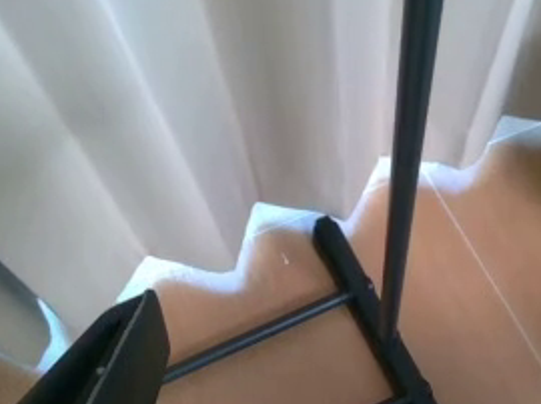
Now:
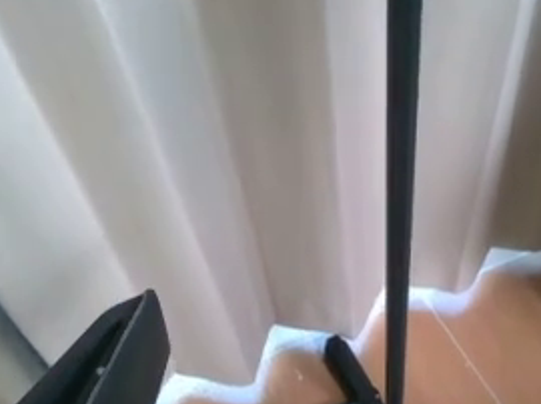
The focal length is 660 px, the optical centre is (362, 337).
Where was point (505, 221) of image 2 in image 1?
[523, 91]
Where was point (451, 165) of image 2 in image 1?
[469, 21]
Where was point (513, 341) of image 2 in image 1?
[521, 226]
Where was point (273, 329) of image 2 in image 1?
[256, 207]
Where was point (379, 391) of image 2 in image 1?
[374, 281]
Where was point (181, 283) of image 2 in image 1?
[153, 169]
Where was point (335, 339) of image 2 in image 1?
[325, 219]
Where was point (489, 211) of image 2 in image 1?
[506, 80]
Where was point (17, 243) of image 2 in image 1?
out of view
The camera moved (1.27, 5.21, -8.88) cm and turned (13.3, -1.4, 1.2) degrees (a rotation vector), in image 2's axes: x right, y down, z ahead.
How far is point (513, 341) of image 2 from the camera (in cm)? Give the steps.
In image 1: (521, 226)
Lens distortion: small
Without the rotation = (521, 226) rotated by (-13.3, 1.4, -1.2) degrees = (535, 377)
Parallax in y = 377 - 341 = 36 px
Pixels from centre = 377 - 337 = 40 px
Depth = (focal length × move down - pixels from centre × move ahead) / parallax = (660 × 5.21 - 40 × (-8.88)) / 36 = (3438.6 - (-355.2)) / 36 = 3793.8 / 36 = 105.4 cm
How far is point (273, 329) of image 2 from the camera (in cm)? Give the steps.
In image 1: (256, 207)
Lens distortion: small
Without the rotation = (256, 207) rotated by (-13.3, 1.4, -1.2) degrees = (273, 364)
Parallax in y = 364 - 329 = 35 px
Pixels from centre = 364 - 337 = 27 px
Depth = (focal length × move down - pixels from centre × move ahead) / parallax = (660 × 5.21 - 27 × (-8.88)) / 35 = (3438.6 - (-239.76)) / 35 = 3678.36 / 35 = 105.1 cm
